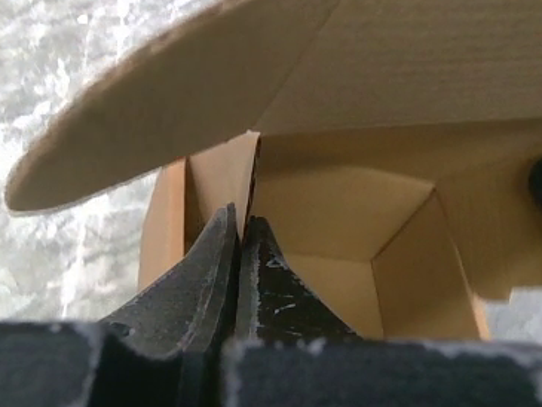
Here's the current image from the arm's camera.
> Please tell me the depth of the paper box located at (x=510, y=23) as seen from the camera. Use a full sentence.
Looking through the camera, the paper box located at (x=510, y=23) is about 8.6 cm away.
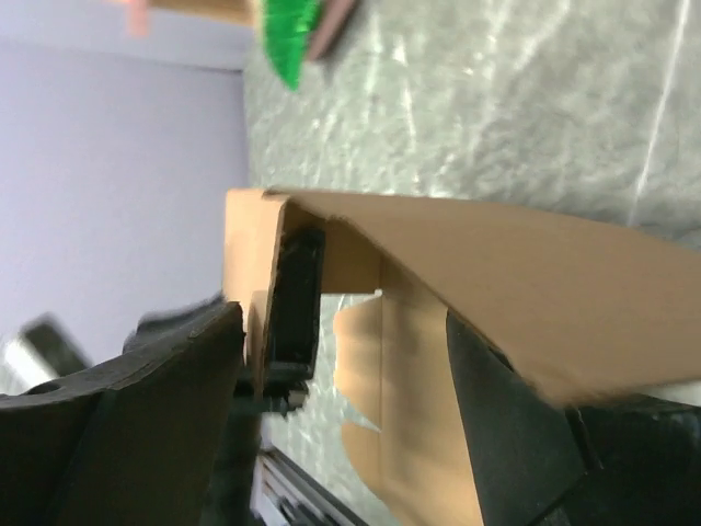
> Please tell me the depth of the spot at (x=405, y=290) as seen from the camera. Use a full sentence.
Looking through the camera, the spot at (x=405, y=290) is about 28.1 cm away.
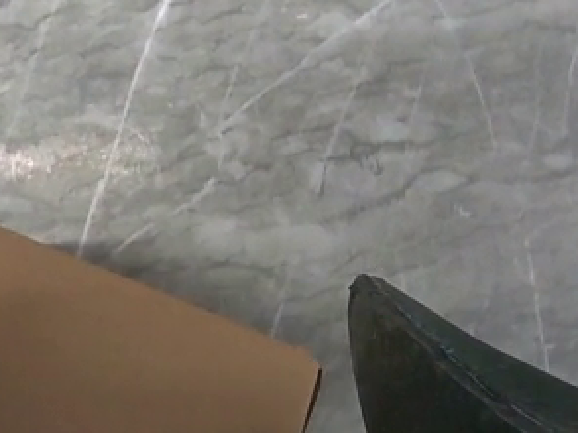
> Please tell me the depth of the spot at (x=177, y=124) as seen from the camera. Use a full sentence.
Looking through the camera, the spot at (x=177, y=124) is about 27.8 cm away.
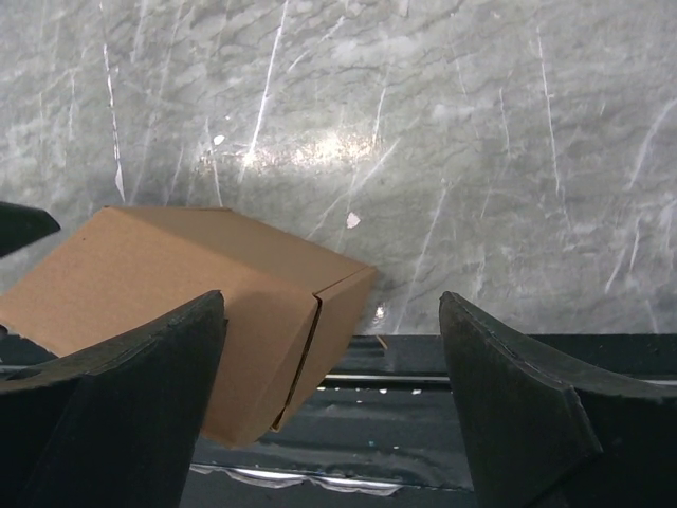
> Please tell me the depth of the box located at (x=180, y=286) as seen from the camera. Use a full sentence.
Looking through the camera, the box located at (x=180, y=286) is about 16.3 cm away.
